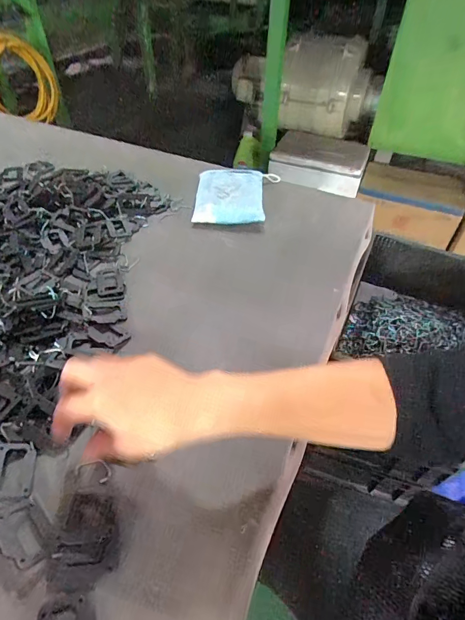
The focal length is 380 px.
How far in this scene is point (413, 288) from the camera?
781 millimetres

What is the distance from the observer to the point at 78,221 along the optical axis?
1.981 ft

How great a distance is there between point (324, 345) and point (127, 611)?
333 millimetres

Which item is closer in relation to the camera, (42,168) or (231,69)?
(42,168)

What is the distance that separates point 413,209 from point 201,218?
4.748 feet

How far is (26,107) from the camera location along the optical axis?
1.769m

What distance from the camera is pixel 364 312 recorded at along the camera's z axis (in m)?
0.741

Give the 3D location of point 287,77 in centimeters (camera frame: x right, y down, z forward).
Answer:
(22.3, -93.8, 152.8)

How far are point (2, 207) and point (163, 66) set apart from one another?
1.845 metres

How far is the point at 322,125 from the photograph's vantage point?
2.133 m

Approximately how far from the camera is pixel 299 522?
0.453 meters

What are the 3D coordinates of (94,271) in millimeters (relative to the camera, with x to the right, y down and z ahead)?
(-195, -55, 534)

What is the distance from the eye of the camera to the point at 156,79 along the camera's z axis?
2123 millimetres

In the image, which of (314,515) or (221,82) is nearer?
(314,515)

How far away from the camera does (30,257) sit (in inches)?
20.74

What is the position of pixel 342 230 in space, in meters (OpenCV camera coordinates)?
(0.192, -0.138, 0.660)

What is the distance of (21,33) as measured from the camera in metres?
1.697

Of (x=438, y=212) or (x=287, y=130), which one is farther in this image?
(x=287, y=130)

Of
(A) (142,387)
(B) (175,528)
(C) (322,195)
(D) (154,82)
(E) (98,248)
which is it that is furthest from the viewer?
(D) (154,82)

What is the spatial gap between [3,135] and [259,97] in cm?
120.6

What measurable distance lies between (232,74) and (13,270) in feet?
5.294

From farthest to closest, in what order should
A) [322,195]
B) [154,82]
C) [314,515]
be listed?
[154,82], [322,195], [314,515]

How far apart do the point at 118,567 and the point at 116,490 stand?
59 millimetres
